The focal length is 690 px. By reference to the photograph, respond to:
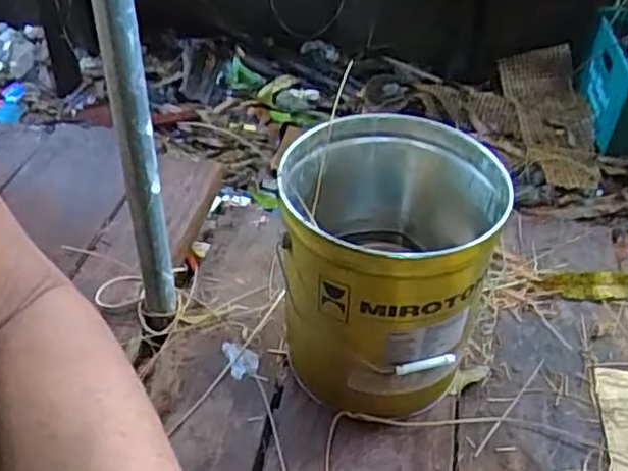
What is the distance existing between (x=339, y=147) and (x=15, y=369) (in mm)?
783

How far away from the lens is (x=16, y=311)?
0.300 meters

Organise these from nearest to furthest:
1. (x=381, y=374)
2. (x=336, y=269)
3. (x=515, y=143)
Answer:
(x=336, y=269) < (x=381, y=374) < (x=515, y=143)

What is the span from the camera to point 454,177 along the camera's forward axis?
98.9cm

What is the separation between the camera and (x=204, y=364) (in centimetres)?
108.2

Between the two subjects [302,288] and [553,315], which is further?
[553,315]

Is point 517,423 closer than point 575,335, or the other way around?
point 517,423

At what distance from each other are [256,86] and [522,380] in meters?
1.433

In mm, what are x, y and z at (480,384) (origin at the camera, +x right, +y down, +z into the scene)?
(256, 230, 1053)

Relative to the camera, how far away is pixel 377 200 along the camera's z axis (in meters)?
1.098

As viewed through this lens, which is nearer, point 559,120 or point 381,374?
point 381,374

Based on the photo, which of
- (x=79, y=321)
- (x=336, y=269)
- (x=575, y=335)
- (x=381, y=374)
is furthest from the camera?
(x=575, y=335)

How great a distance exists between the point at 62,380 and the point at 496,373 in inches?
35.48

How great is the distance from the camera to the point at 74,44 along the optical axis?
2.065 meters

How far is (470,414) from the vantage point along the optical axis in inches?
39.96

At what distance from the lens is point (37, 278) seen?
311 mm

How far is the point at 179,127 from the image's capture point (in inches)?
78.00

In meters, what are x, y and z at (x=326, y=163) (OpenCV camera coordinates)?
(0.020, -0.109, 1.047)

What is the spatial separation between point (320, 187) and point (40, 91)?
4.382 ft

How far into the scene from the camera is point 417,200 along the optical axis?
41.76 inches

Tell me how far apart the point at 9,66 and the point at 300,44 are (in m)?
0.903

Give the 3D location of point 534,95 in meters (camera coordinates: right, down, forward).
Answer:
(0.722, -0.458, 2.233)

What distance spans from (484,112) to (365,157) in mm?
1228
